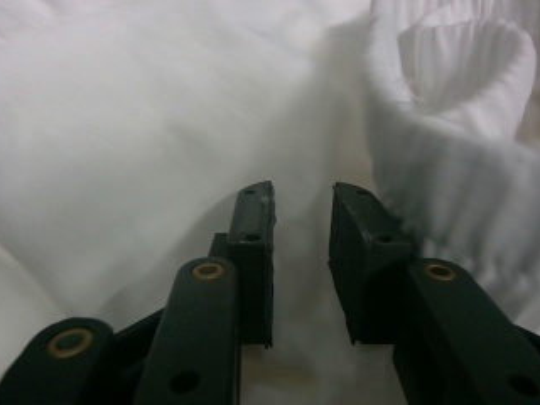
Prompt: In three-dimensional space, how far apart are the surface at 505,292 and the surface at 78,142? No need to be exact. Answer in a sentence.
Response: A straight line from the surface at 505,292 to the surface at 78,142 would be 158 mm long.

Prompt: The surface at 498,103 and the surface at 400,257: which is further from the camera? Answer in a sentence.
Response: Of the surface at 498,103 and the surface at 400,257, the one with the larger depth is the surface at 498,103.

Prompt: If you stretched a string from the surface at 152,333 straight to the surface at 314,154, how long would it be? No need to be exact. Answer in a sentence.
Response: The surface at 152,333 and the surface at 314,154 sit about 107 mm from each other.

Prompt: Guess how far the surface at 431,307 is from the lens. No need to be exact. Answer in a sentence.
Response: In this image, the depth of the surface at 431,307 is roughly 62 mm.

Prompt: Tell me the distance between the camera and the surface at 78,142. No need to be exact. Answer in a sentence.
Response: From the viewpoint of this photo, the surface at 78,142 is 141 mm away.

